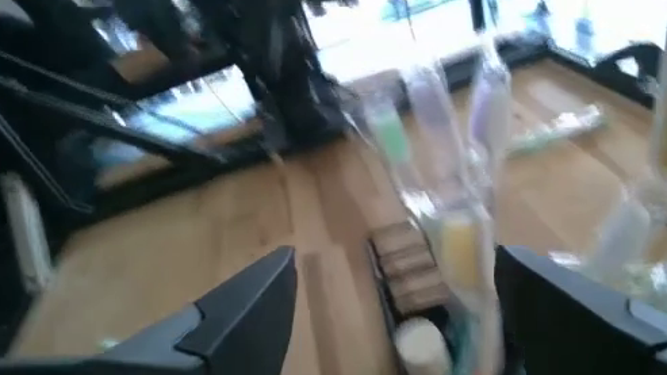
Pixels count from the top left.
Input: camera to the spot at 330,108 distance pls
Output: 25 in from the camera.
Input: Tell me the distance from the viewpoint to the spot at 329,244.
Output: That's 18 in.
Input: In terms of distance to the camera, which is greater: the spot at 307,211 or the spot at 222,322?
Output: The spot at 307,211.
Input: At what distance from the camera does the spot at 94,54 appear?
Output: It's 39 in away.
